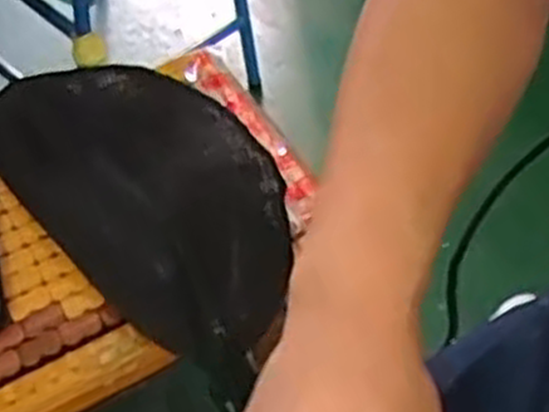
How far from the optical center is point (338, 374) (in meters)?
0.383

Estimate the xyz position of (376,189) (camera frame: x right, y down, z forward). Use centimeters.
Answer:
(4.3, -0.7, 40.1)

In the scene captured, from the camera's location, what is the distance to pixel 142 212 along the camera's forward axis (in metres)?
0.613

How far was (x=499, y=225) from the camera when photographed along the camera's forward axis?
0.610 meters

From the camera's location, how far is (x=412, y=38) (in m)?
0.423

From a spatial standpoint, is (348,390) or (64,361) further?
(64,361)

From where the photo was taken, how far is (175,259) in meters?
0.591

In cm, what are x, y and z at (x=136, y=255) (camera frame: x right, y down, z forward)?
(-8.9, 3.2, 60.7)

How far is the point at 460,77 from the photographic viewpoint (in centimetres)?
41.6

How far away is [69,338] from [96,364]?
0.99 inches

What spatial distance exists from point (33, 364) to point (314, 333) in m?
0.270

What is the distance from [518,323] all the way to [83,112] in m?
0.367

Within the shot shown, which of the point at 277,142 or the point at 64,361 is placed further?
the point at 277,142

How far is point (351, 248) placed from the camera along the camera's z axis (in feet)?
1.289

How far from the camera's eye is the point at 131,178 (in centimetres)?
63.9

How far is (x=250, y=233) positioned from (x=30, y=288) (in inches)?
6.04

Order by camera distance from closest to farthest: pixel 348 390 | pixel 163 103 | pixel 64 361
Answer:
pixel 348 390 < pixel 64 361 < pixel 163 103

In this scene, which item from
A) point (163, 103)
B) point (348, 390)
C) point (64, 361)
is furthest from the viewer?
point (163, 103)

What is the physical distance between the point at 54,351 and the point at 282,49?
1.183 meters

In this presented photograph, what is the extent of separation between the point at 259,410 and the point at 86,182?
288 mm

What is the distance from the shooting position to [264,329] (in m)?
0.608

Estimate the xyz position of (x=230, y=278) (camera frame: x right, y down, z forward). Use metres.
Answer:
(-0.028, 0.046, 0.605)
